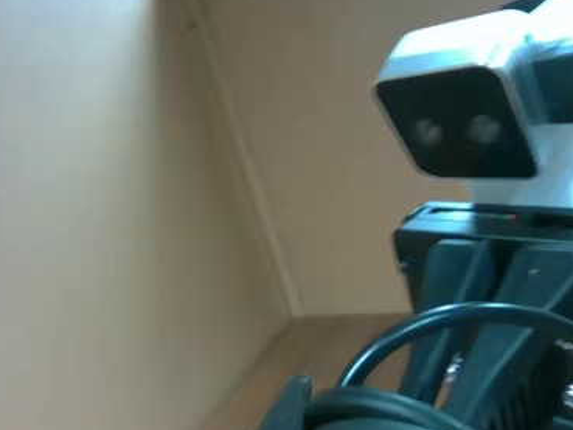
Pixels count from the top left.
Which lies at a shorter distance from the camera: pixel [92, 343] or pixel [339, 28]?
A. pixel [339, 28]
B. pixel [92, 343]
B.

Tell me the distance from the viewpoint to pixel [92, 283].
A. 0.413 m
B. 0.230 m
C. 0.740 m
D. 0.128 m
C.

Pixel [221, 120] vs pixel [33, 42]: how much deeper into the scene is the first?
A. 0.429 m
B. 0.632 m
C. 0.198 m
D. 0.291 m
D.

What depth does the camera see pixel [371, 154] at?
A. 1.884 m
B. 8.261 m
C. 3.946 m
D. 0.900 m
D.

Can you measure pixel [33, 42] to pixel [221, 120]?
A. 0.369 m
B. 0.601 m
A.

From this vantage point, how far off is pixel [36, 303]?
A. 0.385 m
B. 0.222 m
C. 0.670 m
D. 0.128 m
C.

Please give distance of pixel [36, 303] from pixel [371, 154].
A. 0.124 m
B. 0.266 m
C. 0.572 m
C.

